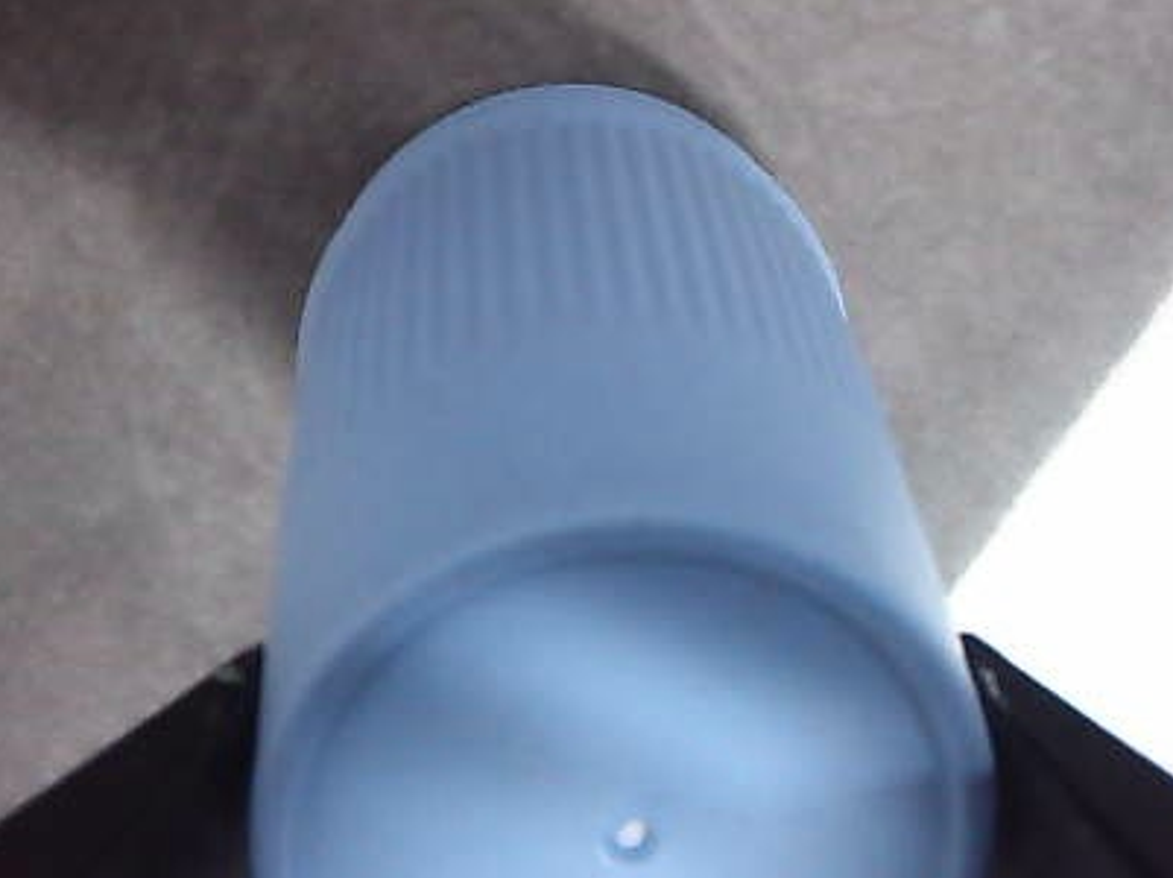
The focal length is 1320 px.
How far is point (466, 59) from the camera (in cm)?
20.6
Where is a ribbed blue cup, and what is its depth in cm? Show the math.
Position in the image: (627, 785)
Edge pixels: (282, 575), (934, 575)
Span in the image = 934 - 282 = 652 px
Real span ≈ 5.2 cm
Distance = focal length × real span / span in the image = 1320 × 5.2 / 652 = 10.5 cm
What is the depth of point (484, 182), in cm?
15.7
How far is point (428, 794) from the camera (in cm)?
9.8
